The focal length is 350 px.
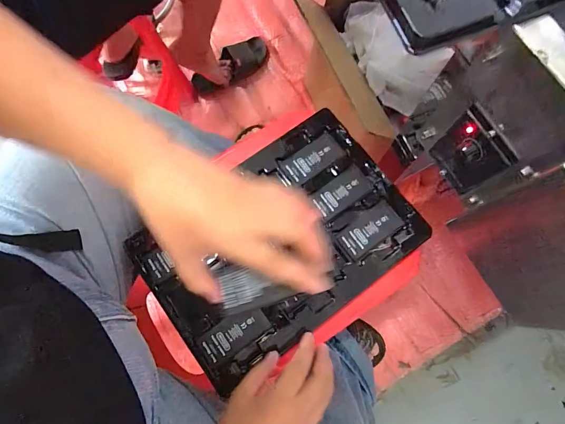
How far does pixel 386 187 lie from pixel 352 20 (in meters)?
0.485

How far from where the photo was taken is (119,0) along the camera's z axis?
1.943 ft

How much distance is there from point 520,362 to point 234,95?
1.099 metres

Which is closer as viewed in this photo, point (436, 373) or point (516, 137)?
point (516, 137)

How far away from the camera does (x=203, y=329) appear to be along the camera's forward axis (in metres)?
0.425

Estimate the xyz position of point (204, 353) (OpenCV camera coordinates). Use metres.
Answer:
(-0.093, 0.169, 0.419)

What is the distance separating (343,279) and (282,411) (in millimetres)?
172

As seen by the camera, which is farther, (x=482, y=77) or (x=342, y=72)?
(x=342, y=72)

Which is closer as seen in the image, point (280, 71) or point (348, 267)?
point (348, 267)

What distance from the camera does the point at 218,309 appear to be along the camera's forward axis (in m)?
0.432

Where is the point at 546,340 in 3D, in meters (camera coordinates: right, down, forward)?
(0.694, 0.338, 0.917)

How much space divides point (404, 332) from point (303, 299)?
58.0 centimetres

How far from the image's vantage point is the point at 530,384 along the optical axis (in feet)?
2.927

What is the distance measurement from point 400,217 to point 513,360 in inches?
29.37

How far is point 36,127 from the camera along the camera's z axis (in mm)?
233

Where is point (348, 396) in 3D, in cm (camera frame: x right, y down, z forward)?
(9.5, 26.7, 50.3)

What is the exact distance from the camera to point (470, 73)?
27.9cm

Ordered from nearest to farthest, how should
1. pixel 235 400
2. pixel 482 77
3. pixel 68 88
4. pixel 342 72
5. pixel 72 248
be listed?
pixel 68 88 < pixel 482 77 < pixel 235 400 < pixel 72 248 < pixel 342 72

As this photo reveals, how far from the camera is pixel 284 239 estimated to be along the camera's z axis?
0.818 feet

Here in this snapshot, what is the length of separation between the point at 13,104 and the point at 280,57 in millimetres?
945

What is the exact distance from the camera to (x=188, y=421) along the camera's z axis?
1.262 feet

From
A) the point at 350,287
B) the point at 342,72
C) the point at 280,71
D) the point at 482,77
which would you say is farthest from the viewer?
the point at 280,71

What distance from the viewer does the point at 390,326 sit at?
900 mm
